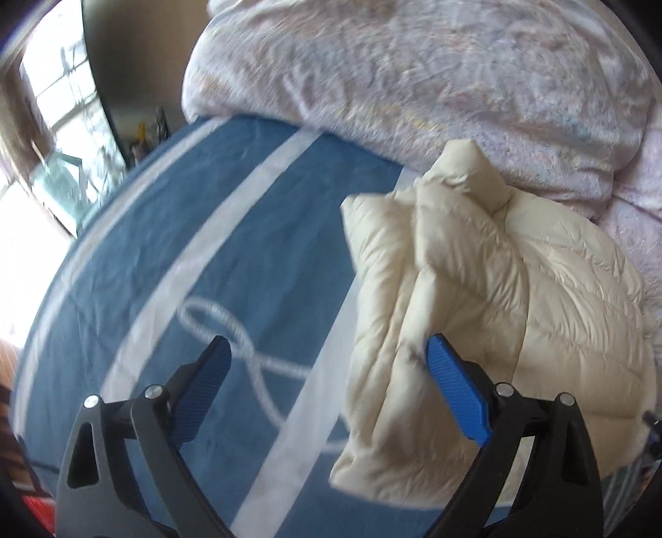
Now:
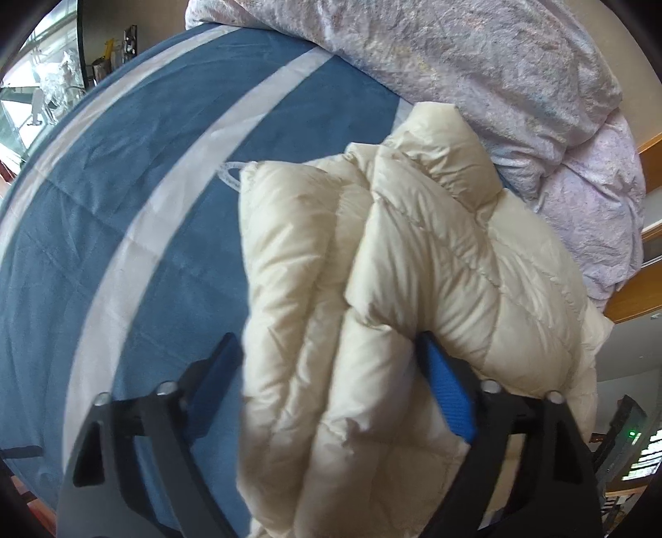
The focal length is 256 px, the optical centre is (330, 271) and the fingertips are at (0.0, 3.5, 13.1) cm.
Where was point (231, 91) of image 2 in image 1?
[199, 211]
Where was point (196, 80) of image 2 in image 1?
[172, 200]
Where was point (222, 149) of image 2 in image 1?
[183, 284]
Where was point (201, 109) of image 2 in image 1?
[173, 237]
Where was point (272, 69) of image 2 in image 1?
[245, 172]
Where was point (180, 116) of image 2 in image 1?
[157, 245]
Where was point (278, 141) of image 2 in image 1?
[235, 273]
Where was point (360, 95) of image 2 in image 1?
[344, 181]
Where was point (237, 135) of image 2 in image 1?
[197, 267]
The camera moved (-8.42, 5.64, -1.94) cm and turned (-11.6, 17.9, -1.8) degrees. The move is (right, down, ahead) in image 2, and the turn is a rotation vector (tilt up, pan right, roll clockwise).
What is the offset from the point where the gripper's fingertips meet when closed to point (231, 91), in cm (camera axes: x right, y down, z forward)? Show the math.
Match in image 1: (199, 211)
Lens distortion: large, but it mostly cancels out here
Corrected for the turn = (199, 211) rotated by (11.6, -17.9, 1.8) degrees = (58, 119)
Parallax in x = 58 - 231 = -173 px
Pixels from centre = 58 - 330 = -272 px
Depth = (focal length × move right - pixels from centre × move ahead) / parallax = (256 × (-8.42) - (-272) × (-1.94)) / (-173) = (-2155.52 - 527.68) / (-173) = -2683.2 / (-173) = 15.5 cm
Right of the camera ≈ -7.9 cm
Down from the camera ≈ -14.4 cm
Offset = (right, down, depth) - fingertips = (-7.9, -14.4, 15.5) - (0.0, 3.5, 13.1) = (-7.9, -17.9, 2.4) cm
Between the fingers? no
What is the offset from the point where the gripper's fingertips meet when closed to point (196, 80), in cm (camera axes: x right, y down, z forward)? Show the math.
Match in image 1: (172, 200)
Lens distortion: large, but it mostly cancels out here
Corrected for the turn = (172, 200) rotated by (11.6, -17.9, 1.8) degrees = (5, 95)
Parallax in x = 5 - 196 = -191 px
Pixels from centre = 5 - 330 = -325 px
Depth = (focal length × move right - pixels from centre × move ahead) / parallax = (256 × (-8.42) - (-325) × (-1.94)) / (-191) = (-2155.52 - 630.5) / (-191) = -2786.02 / (-191) = 14.6 cm
Right of the camera ≈ -11.2 cm
Down from the camera ≈ -16.0 cm
Offset = (right, down, depth) - fingertips = (-11.2, -16.0, 14.6) - (0.0, 3.5, 13.1) = (-11.2, -19.5, 1.5) cm
Between the fingers? no
